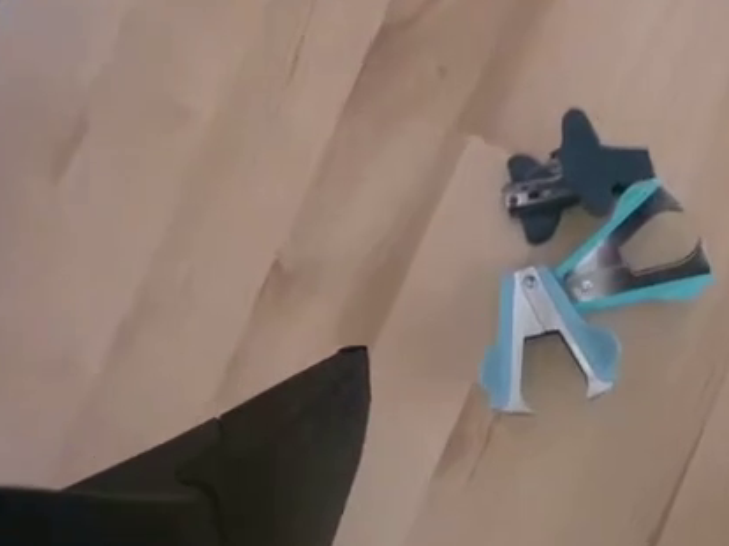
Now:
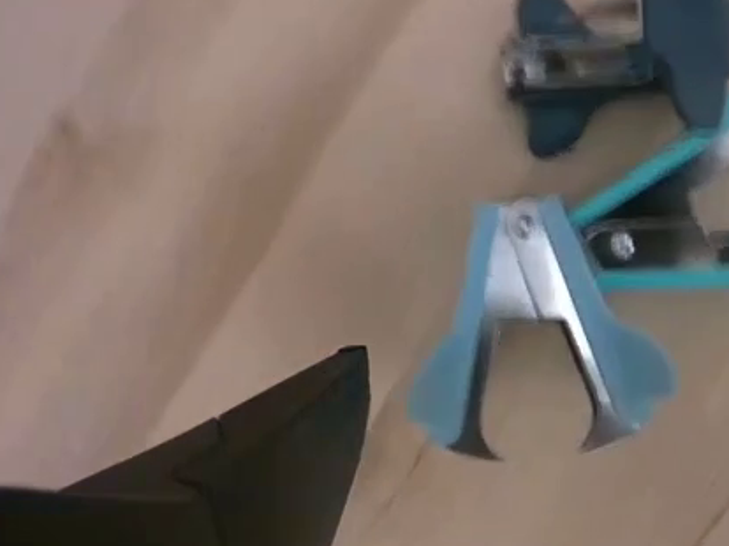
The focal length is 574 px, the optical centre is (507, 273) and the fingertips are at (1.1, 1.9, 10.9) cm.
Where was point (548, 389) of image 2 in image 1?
[561, 381]
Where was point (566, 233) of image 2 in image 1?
[552, 282]
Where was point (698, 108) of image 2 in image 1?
[597, 205]
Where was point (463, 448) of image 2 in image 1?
[512, 412]
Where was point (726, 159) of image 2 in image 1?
[632, 229]
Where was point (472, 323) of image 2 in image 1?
[508, 341]
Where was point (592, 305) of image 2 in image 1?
[573, 319]
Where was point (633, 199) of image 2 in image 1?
[587, 259]
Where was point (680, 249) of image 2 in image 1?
[618, 281]
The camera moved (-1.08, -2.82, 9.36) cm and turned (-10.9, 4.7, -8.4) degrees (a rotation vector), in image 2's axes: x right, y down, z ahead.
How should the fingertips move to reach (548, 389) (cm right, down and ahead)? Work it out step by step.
Same point in image 1: (561, 381)
Lens distortion: small
With the camera's turn undone = (561, 381) rotated by (10.9, -4.7, 8.4) degrees = (505, 274)
Shift in y = 274 - 389 = -115 px
Pixels from centre = 274 - 273 = 1 px
Depth = (focal length · move down - pixels from centre · move ahead) / shift = (574 · (-2.82) - 1 · 9.36) / (-115) = (-1618.68 - 9.36) / (-115) = -1628.04 / (-115) = 14.2 cm
Right of the camera = (x - centre x) · depth / focal length = (548 - 507) · 14.2 / 574 = 1.0 cm
Down from the camera = (y - centre y) · depth / focal length = (389 - 273) · 14.2 / 574 = 2.9 cm
From the fingertips = (right, down, depth) - fingertips = (1.0, 2.9, 14.2) - (1.1, 1.9, 10.9) = (-0.1, 1.0, 3.3) cm
If I closed now, would that point be between the fingertips? no
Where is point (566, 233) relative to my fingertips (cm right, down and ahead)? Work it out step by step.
Same point in image 1: (552, 282)
Lens distortion: small
With the camera's turn undone = (552, 282) rotated by (10.9, -4.7, 8.4) degrees = (511, 175)
Shift in y = 175 - 233 = -58 px
Pixels from centre = 175 - 273 = -98 px
Depth = (focal length · move down - pixels from centre · move ahead) / shift = (574 · (-2.82) - (-98) · 9.36) / (-58) = (-1618.68 - (-917.28)) / (-58) = -701.4 / (-58) = 12.1 cm
Right of the camera = (x - centre x) · depth / focal length = (566 - 507) · 12.1 / 574 = 1.2 cm
Down from the camera = (y - centre y) · depth / focal length = (233 - 273) · 12.1 / 574 = -0.8 cm
From the fingertips = (right, down, depth) - fingertips = (1.2, -0.8, 12.1) - (1.1, 1.9, 10.9) = (0.1, -2.7, 1.2) cm
If I closed now, would that point be between the fingertips? no
